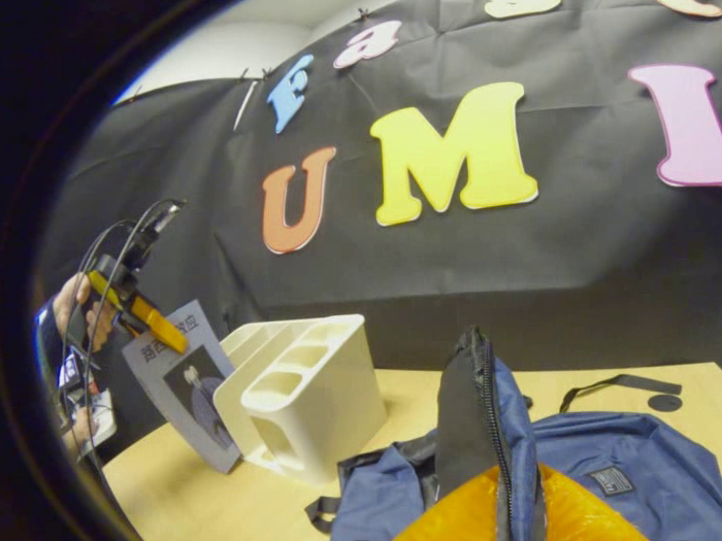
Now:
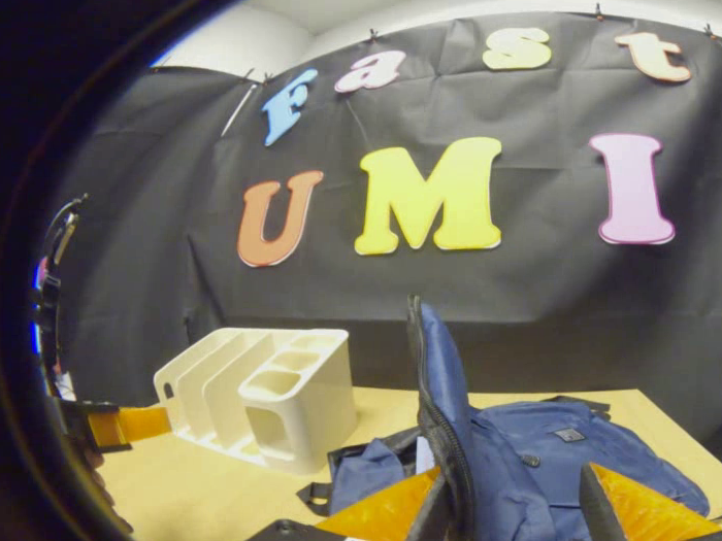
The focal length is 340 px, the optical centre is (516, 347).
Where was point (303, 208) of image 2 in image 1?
[320, 187]
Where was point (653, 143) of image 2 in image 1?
[704, 74]
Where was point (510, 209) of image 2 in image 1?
[545, 156]
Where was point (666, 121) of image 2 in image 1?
[712, 52]
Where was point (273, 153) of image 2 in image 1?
[284, 138]
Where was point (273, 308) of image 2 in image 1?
[305, 293]
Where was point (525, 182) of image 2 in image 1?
[559, 125]
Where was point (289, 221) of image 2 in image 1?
[308, 202]
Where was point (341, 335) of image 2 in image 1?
[357, 321]
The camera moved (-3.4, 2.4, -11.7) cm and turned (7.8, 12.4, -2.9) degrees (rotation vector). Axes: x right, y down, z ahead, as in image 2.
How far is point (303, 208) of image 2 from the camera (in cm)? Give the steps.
In image 1: (320, 187)
Lens distortion: too large to triangulate
Depth by eye ~ 73.0 cm
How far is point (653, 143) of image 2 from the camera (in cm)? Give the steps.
In image 1: (704, 74)
Lens distortion: too large to triangulate
Depth by eye ~ 59.6 cm
